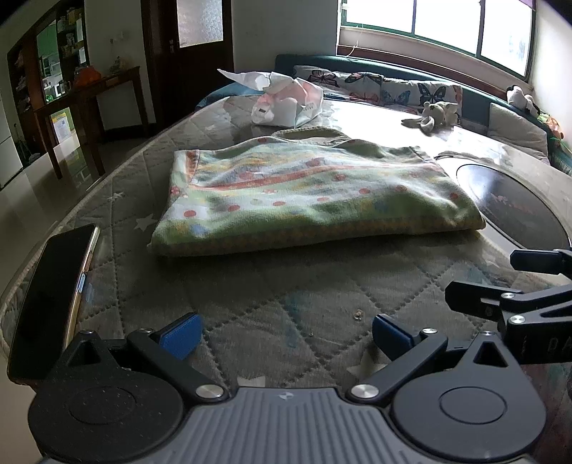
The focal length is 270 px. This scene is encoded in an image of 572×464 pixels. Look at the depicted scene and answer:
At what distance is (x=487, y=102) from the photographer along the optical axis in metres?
1.268

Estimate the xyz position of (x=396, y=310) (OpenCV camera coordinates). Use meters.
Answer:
(0.074, 0.040, 0.167)

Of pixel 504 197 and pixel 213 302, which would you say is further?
pixel 504 197

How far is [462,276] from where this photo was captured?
0.609 ft

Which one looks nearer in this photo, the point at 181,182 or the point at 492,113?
the point at 181,182

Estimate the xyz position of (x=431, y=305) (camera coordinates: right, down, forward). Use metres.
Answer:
(0.103, 0.039, 0.168)

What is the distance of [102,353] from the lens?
0.222ft

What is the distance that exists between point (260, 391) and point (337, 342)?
100 mm

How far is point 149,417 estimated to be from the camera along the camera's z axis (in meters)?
0.045

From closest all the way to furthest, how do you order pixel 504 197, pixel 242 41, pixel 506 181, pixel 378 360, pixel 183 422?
1. pixel 183 422
2. pixel 378 360
3. pixel 504 197
4. pixel 506 181
5. pixel 242 41

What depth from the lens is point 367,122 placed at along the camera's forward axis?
441 millimetres

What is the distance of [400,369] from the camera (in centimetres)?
6.9

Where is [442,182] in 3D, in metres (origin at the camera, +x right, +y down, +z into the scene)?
(0.160, -0.071, 0.236)

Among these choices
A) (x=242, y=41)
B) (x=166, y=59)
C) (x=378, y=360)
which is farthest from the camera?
(x=166, y=59)

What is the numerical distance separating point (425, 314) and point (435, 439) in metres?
0.141

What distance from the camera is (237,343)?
0.151 m

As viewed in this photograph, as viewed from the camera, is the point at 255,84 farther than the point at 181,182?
Yes

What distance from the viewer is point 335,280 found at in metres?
0.185

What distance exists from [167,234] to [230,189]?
7.7 centimetres

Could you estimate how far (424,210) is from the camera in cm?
20.7

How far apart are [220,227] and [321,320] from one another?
95mm

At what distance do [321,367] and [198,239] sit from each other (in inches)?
4.69

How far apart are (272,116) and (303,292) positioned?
1.042 ft
